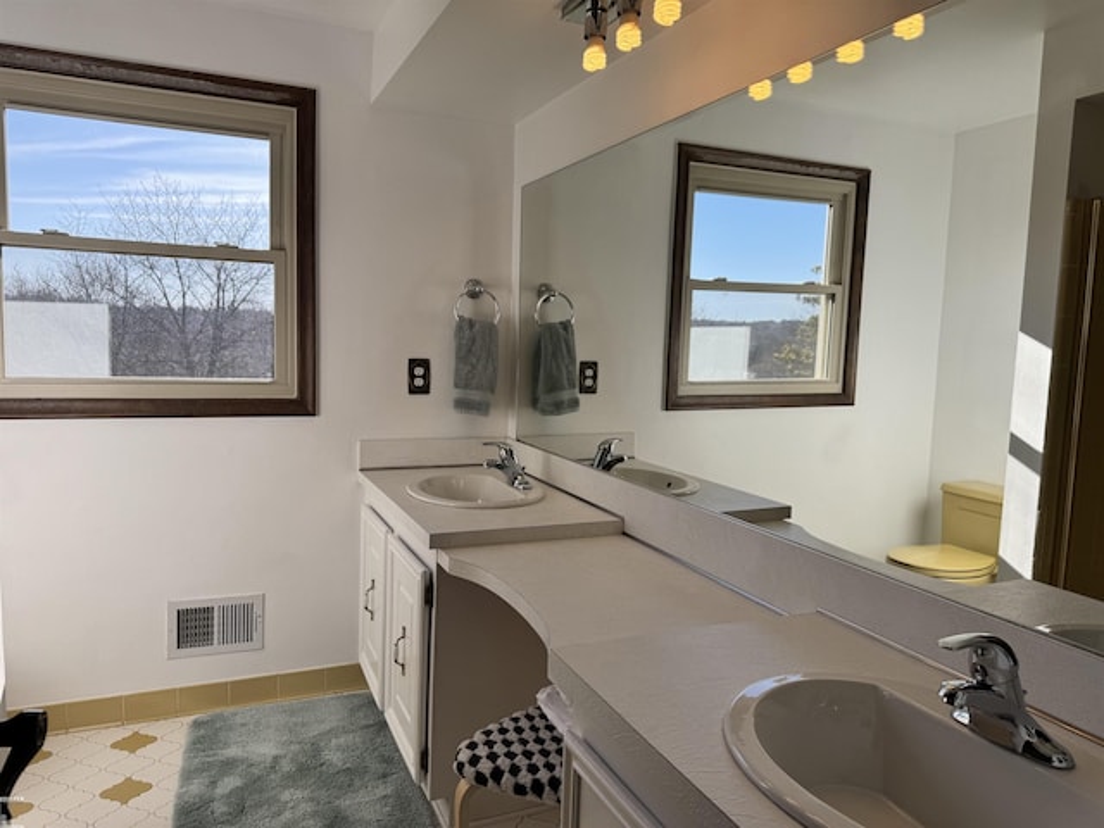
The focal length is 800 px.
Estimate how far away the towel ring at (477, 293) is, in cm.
293.2
